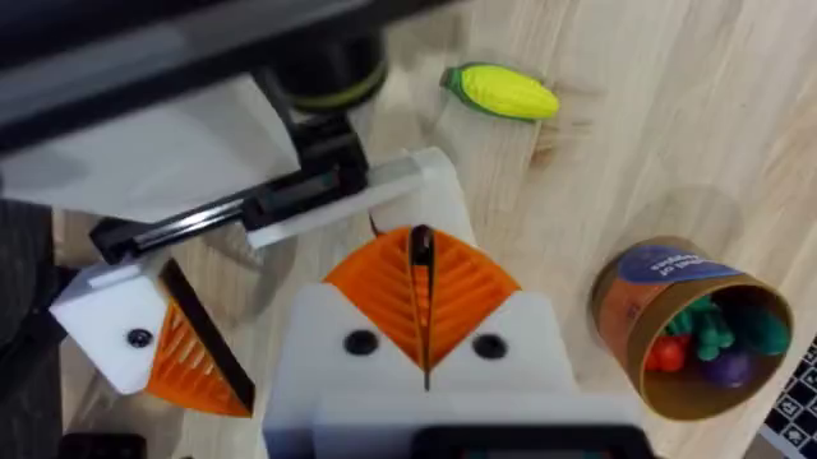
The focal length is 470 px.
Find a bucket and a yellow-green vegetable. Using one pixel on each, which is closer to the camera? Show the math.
Bucket: pixel (659, 276), depth ≈ 39.2 cm
Yellow-green vegetable: pixel (492, 88), depth ≈ 34.0 cm
Compare the depths: 34.0 < 39.2
Answer: yellow-green vegetable
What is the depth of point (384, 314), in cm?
12.7
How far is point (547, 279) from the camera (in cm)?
44.5
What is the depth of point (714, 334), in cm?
37.7
